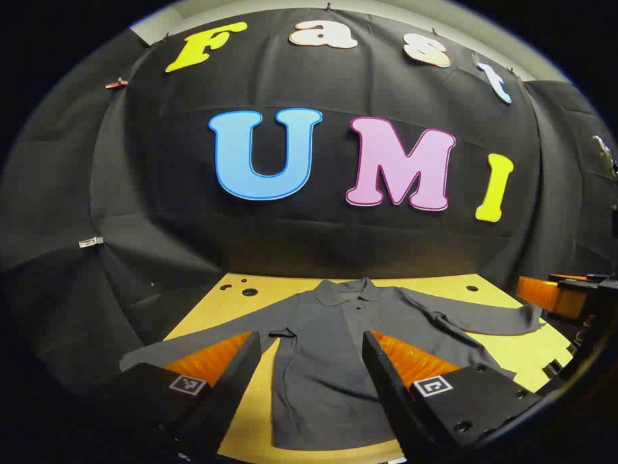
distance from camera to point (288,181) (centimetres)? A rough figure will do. around 60 centimeters
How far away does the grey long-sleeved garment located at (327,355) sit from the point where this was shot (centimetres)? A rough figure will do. around 36 centimeters
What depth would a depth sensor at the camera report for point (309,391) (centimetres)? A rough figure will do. around 27 centimeters
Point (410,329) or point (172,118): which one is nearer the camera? point (410,329)
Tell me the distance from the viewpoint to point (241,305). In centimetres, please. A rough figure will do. around 57 centimeters
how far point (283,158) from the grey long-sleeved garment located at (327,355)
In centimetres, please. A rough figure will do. around 56 centimeters
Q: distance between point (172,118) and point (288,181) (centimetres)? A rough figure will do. around 48 centimeters
